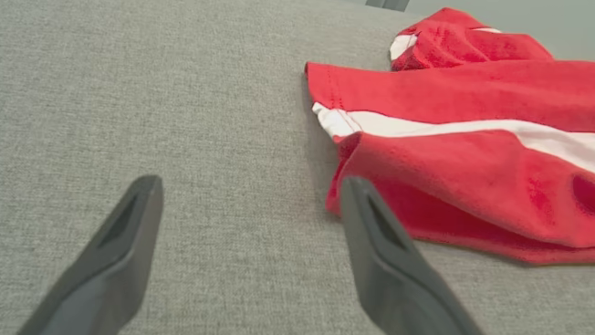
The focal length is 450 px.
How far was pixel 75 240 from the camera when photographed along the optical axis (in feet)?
0.507

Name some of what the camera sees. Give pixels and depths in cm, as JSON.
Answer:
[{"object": "garment", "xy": [566, 127], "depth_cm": 24.6}]

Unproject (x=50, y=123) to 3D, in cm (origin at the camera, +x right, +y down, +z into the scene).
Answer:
(-11.2, -2.0, 19.0)

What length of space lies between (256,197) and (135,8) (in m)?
0.177

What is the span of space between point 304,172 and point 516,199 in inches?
3.62

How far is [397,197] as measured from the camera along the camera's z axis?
0.653 ft

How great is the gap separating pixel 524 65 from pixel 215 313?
22.2 cm

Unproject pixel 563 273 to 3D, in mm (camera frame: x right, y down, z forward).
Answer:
(119, 48, 214)

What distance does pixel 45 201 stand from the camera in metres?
0.162

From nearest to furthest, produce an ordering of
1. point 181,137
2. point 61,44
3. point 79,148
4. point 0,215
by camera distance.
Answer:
point 0,215, point 79,148, point 181,137, point 61,44

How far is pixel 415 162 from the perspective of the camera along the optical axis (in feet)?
0.620

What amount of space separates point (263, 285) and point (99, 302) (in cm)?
10.1

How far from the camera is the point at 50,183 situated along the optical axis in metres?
0.169

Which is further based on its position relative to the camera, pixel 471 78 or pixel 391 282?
pixel 471 78

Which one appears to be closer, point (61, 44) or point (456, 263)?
point (456, 263)

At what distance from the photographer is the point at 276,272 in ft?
0.561

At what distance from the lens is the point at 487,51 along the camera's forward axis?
0.295m

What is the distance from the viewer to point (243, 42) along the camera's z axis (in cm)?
28.5
